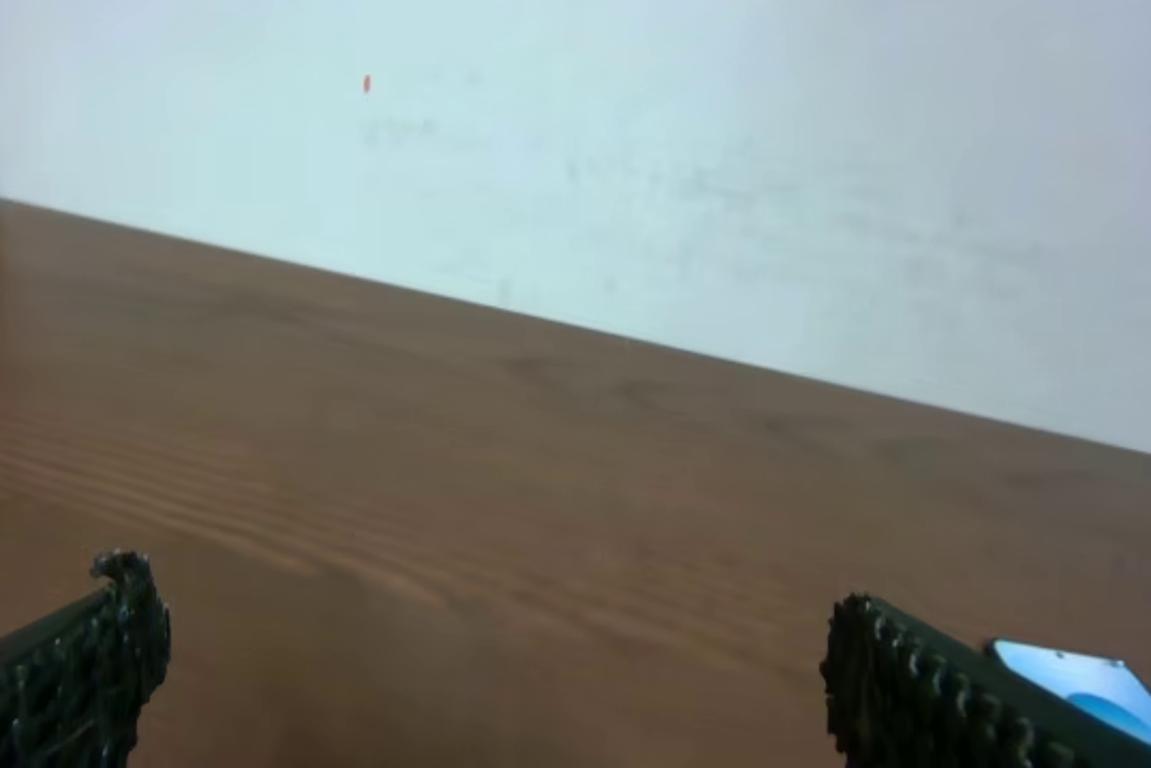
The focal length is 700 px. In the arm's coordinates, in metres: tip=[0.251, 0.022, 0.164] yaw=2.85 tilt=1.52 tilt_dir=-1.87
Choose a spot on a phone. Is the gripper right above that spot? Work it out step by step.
Phone: at (1094, 681)
Going straight down, the gripper lands: below the picture
Error right in the picture ≈ 0.336 m
Error up in the picture ≈ 0.165 m
Picture right, in the arm's axes = (cos(yaw), sin(yaw)) = (cos(2.85), sin(2.85)) = (-0.958, 0.287)
Picture up, in the arm's axes = (-sin(yaw), cos(yaw)) = (-0.287, -0.958)
Move = error right × picture right + error up × picture up = 0.336 × (-0.958, 0.287) + 0.165 × (-0.287, -0.958) = (-0.369, -0.062) m
Target = tip + move = (0.251, 0.022) + (-0.369, -0.062) = (-0.118, -0.040) m
Distance to move = √((-0.369)² + (-0.062)²) = 0.374 m
Lined up (within 0.02 m)? 0.374 ≥ 0.02, so no
